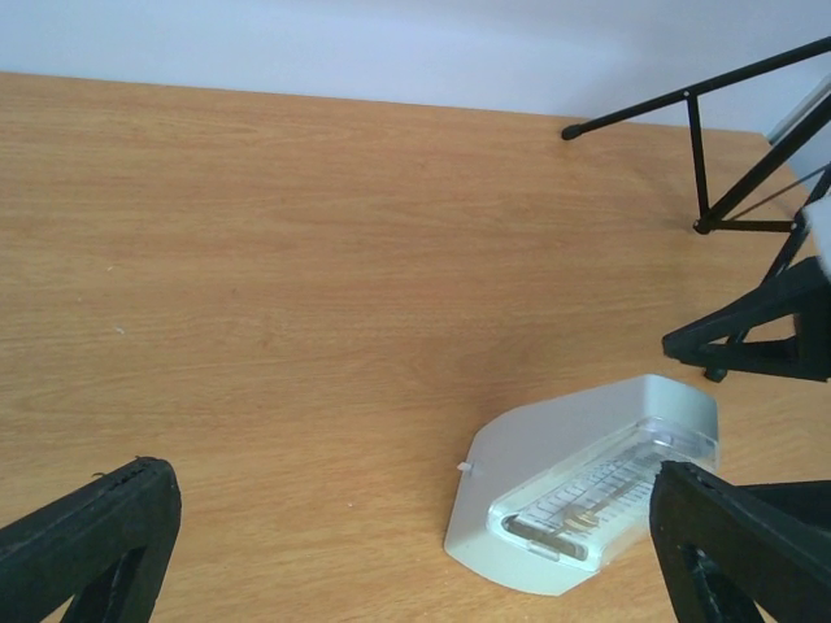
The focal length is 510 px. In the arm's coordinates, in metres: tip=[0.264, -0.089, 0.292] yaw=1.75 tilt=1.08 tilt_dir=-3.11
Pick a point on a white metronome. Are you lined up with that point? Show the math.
White metronome: pixel (558, 474)
Going straight down, the gripper lands at: (300, 606)
Gap right in the picture ≈ 0.121 m
Gap up in the picture ≈ 0.056 m
Picture right, in the arm's axes = (cos(yaw), sin(yaw)) = (cos(1.75), sin(1.75)) = (-0.178, 0.984)
Picture up, in the arm's axes = (-sin(yaw), cos(yaw)) = (-0.984, -0.178)
Move = gap right × picture right + gap up × picture up = 0.121 × (-0.178, 0.984) + 0.056 × (-0.984, -0.178) = (-0.077, 0.109) m
Goal = tip + move = (0.264, -0.089) + (-0.077, 0.109) = (0.187, 0.020) m
Length of the move = √((-0.077)² + 0.109²) = 0.133 m
Lined up (within 0.02 m)? 0.133 ≥ 0.02, so no
